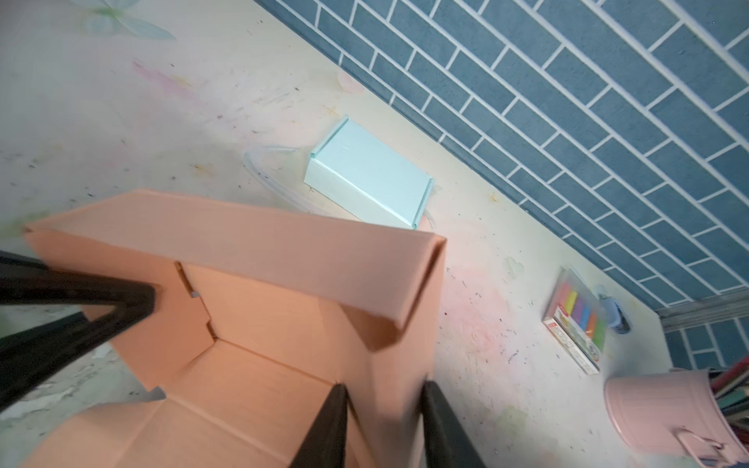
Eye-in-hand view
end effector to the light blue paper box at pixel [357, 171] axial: 276 mm
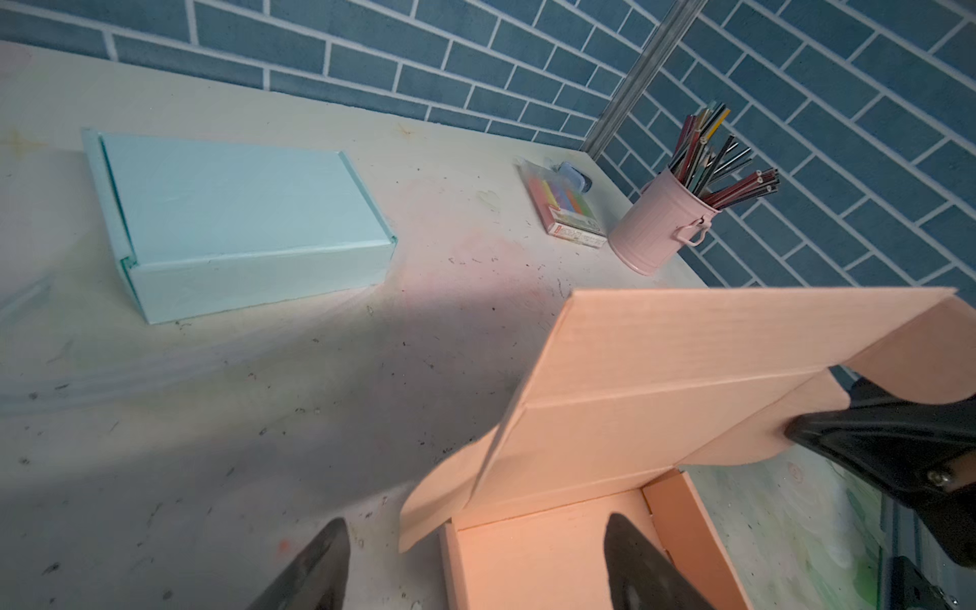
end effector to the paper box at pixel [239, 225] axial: 154 mm
